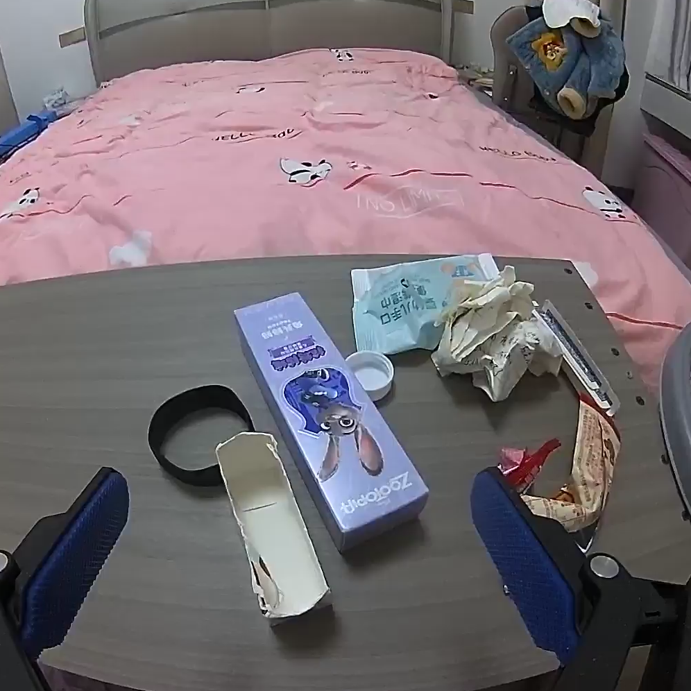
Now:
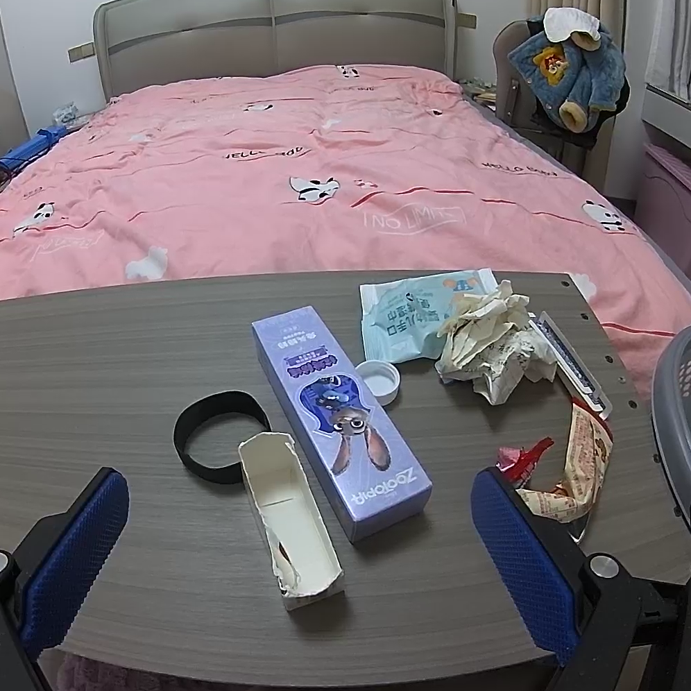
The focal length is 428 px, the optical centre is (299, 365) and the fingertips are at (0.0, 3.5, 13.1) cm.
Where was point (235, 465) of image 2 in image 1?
[212, 467]
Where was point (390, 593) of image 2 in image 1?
[382, 608]
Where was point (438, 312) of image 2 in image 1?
[435, 299]
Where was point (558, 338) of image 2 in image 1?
[563, 330]
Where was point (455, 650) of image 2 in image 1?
[453, 669]
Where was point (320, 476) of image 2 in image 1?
[307, 480]
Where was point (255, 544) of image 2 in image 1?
[235, 553]
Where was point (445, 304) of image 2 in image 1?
[443, 291]
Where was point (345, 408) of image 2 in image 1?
[333, 406]
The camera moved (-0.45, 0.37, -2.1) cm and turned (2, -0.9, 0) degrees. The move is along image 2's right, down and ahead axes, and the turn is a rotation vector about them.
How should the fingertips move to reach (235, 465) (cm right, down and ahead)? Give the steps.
Same point in image 1: (212, 467)
Lens distortion: small
Corrected for the turn = (212, 467) rotated by (-2, 0.9, 0) degrees = (218, 483)
Shift in y = 483 − 465 = 18 px
Pixels from centre = 483 − 365 = 118 px
Depth = (focal length × move down − pixels from centre × move ahead) ÷ shift = (428 × 0.37 − 118 × (-2.1)) ÷ 18 = (158.36 − (-247.8)) ÷ 18 = 406.16 ÷ 18 = 22.6 cm
Right of the camera ≈ -3.5 cm
Down from the camera ≈ 5.4 cm
From the fingertips = (right, down, depth) − fingertips = (-3.5, 5.4, 22.6) − (0.0, 3.5, 13.1) = (-3.5, 1.9, 9.5) cm
Between the fingers? no
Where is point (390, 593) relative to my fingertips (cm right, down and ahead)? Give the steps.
Same point in image 1: (382, 608)
Lens distortion: too large to triangulate
Depth by eye ≈ 18.6 cm
Right of the camera ≈ 4.5 cm
Down from the camera ≈ 11.3 cm
From the fingertips = (right, down, depth) − fingertips = (4.5, 11.3, 18.6) − (0.0, 3.5, 13.1) = (4.5, 7.8, 5.5) cm
Between the fingers? no
